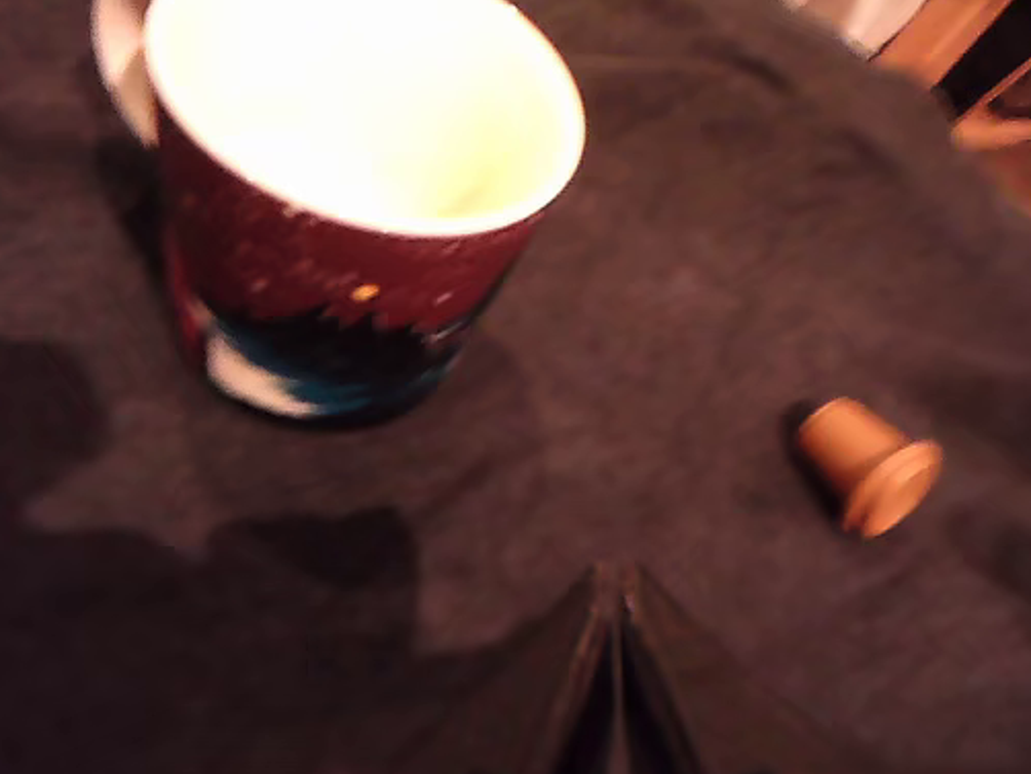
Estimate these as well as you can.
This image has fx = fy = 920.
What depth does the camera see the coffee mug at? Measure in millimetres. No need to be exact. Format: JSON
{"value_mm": 222}
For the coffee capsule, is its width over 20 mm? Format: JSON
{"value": true}
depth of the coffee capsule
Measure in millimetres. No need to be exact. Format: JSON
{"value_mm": 248}
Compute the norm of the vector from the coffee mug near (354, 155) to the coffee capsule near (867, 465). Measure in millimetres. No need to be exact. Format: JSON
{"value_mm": 154}
